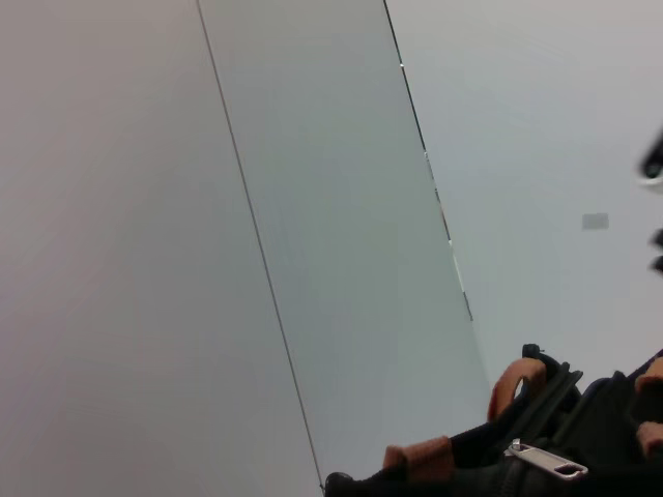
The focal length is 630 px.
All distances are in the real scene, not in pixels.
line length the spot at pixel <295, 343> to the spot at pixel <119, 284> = 0.20 metres
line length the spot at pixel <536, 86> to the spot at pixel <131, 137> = 0.57 metres
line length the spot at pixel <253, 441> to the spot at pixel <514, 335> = 0.49 metres
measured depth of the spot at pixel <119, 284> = 0.47 metres
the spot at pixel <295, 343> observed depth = 0.61 metres
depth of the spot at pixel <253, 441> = 0.54 metres
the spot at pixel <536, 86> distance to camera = 0.86 metres
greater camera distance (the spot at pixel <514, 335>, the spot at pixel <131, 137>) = The spot at pixel <514, 335>
